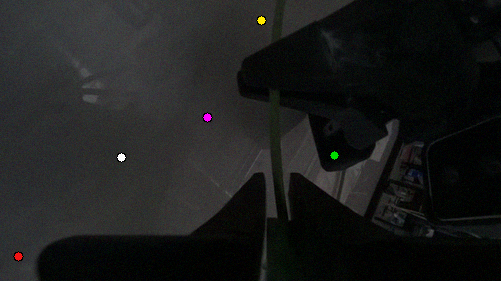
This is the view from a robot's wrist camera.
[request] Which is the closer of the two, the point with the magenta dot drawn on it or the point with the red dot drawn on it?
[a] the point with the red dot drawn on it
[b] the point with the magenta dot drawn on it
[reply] a
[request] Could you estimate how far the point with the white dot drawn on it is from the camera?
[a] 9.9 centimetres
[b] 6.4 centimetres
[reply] a
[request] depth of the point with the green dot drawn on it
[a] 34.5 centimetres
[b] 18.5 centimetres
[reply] b
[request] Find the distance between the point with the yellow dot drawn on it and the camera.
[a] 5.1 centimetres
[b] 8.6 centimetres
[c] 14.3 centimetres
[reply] c
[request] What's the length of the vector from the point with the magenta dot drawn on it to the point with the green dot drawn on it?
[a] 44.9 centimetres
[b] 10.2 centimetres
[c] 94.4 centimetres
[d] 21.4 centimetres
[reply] b
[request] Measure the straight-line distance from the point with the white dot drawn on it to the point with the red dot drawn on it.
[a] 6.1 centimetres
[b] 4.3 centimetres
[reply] b
